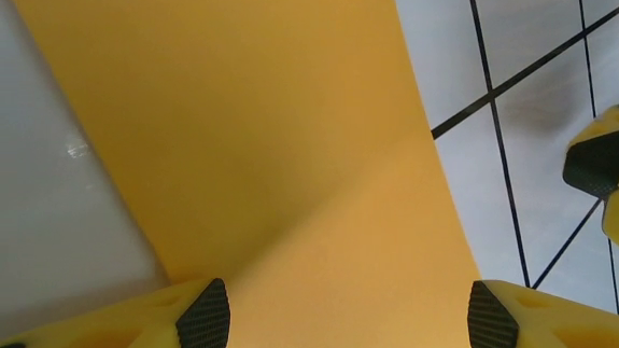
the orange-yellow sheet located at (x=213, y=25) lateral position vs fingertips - left by 3.1 centimetres
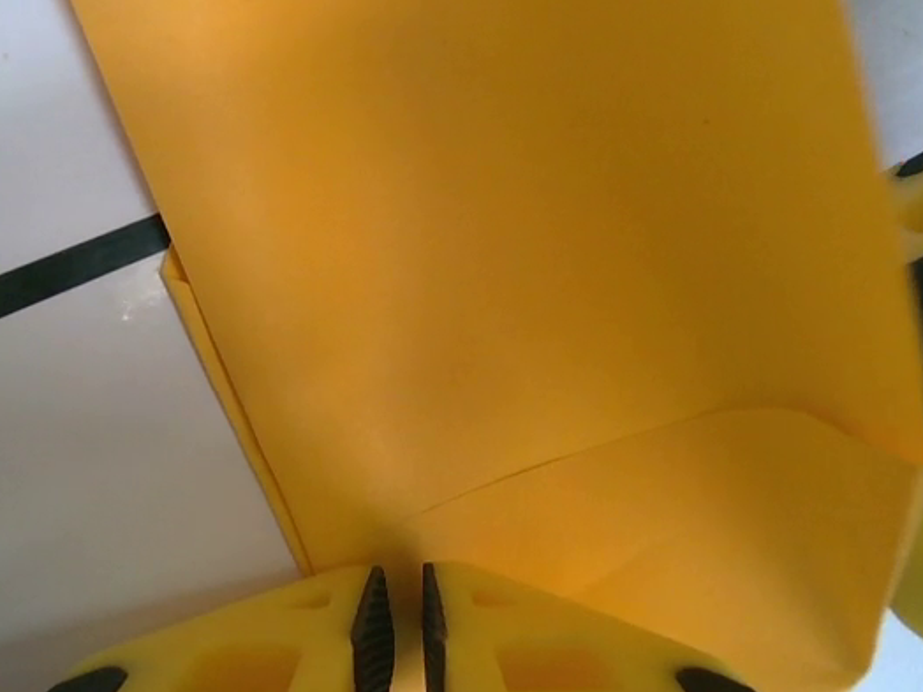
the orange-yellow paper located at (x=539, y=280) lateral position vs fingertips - right by 2.0 centimetres
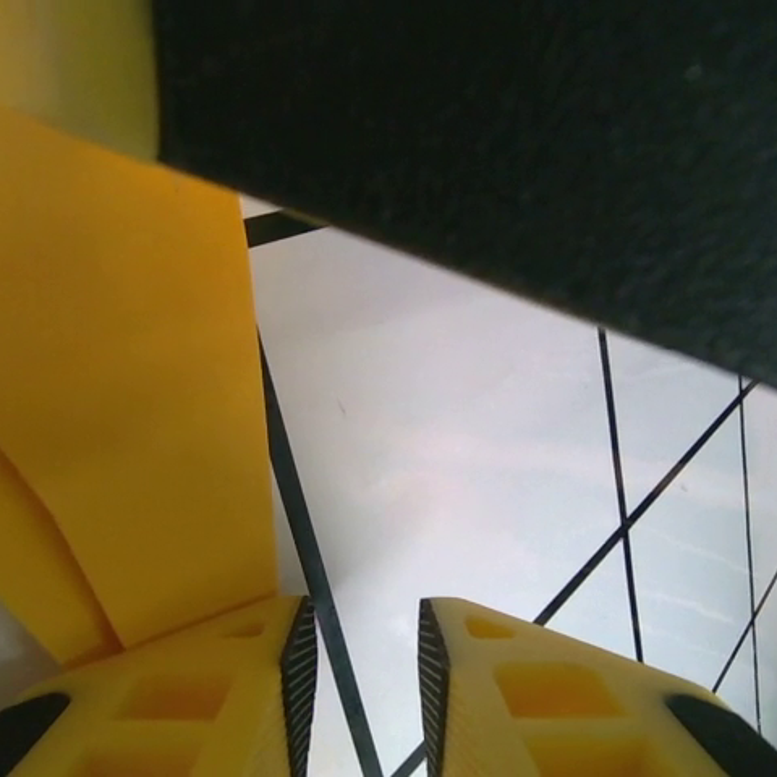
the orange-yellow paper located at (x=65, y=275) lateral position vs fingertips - left by 3.4 centimetres
